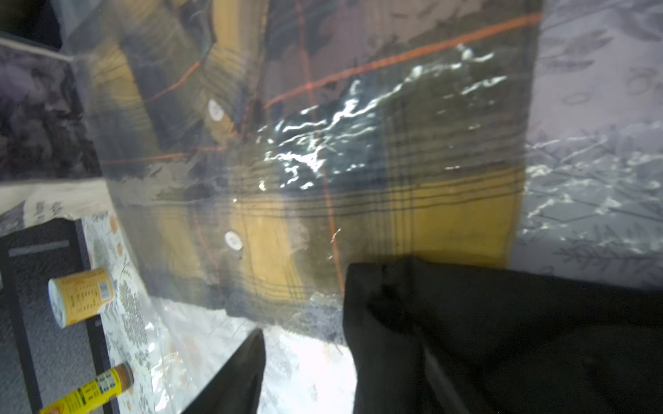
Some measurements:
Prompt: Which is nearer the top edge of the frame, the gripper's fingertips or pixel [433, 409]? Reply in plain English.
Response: The gripper's fingertips are closer to the top edge than pixel [433, 409].

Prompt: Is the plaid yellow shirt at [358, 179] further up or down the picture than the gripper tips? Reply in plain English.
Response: In the picture, the plaid yellow shirt at [358, 179] appears further up.

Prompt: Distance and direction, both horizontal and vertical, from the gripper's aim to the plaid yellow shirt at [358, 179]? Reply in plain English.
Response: Shift 9 millimeters right and 56 millimeters up.

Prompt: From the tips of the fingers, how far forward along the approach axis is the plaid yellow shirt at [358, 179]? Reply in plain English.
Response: 27 millimeters ahead.

